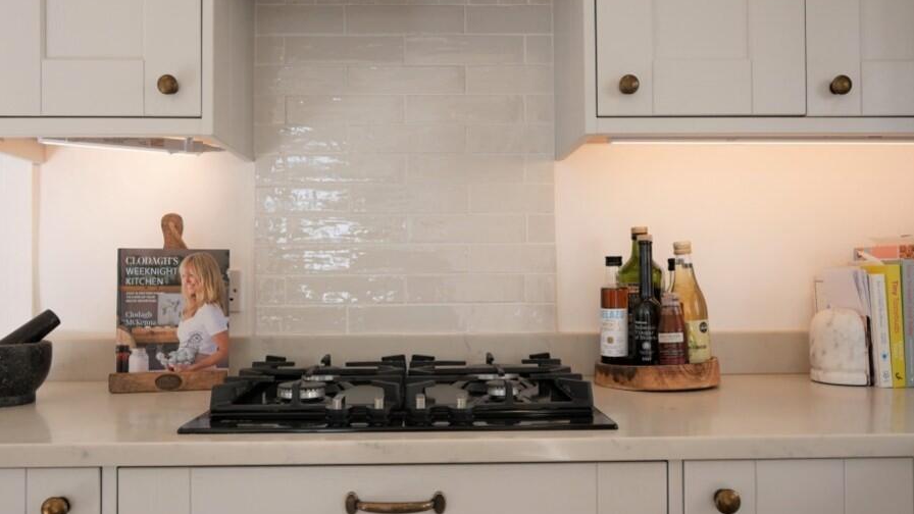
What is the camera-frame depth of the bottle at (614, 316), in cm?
146.1
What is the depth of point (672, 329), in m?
1.41
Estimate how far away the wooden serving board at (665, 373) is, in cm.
150.1
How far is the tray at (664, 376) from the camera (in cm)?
150.1
